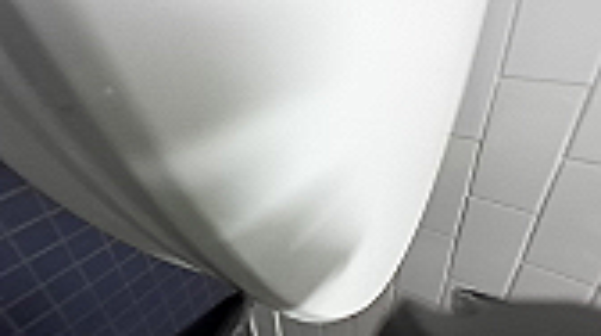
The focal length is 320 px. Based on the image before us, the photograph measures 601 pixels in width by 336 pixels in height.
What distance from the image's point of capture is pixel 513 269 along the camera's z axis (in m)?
0.43

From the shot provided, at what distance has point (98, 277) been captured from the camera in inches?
21.78

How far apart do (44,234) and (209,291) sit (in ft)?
1.36

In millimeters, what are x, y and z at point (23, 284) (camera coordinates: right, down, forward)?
(-394, 156, 463)

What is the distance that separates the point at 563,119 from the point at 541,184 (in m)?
0.08

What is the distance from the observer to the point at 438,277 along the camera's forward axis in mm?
507

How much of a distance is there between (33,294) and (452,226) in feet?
2.05

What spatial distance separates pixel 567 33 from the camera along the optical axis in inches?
12.28

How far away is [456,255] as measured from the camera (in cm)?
47.1

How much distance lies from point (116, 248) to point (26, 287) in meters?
0.13

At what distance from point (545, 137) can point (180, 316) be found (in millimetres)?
756

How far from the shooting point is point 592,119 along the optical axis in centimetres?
32.7

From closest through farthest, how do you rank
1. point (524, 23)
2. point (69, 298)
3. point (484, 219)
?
point (524, 23) → point (484, 219) → point (69, 298)

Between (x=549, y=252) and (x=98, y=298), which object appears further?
(x=98, y=298)

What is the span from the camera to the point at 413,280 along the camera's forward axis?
0.54 metres

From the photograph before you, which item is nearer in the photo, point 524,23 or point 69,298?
point 524,23

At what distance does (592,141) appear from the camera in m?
0.33

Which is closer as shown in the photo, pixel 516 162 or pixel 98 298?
pixel 516 162

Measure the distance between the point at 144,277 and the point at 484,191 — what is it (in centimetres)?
61.1

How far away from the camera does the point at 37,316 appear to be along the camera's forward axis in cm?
48.8

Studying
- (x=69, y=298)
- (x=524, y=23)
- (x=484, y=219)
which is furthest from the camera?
(x=69, y=298)

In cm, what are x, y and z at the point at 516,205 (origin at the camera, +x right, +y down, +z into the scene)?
(27.6, 3.6, 39.7)

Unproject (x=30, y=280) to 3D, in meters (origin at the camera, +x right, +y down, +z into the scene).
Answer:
(-0.389, 0.153, 0.470)
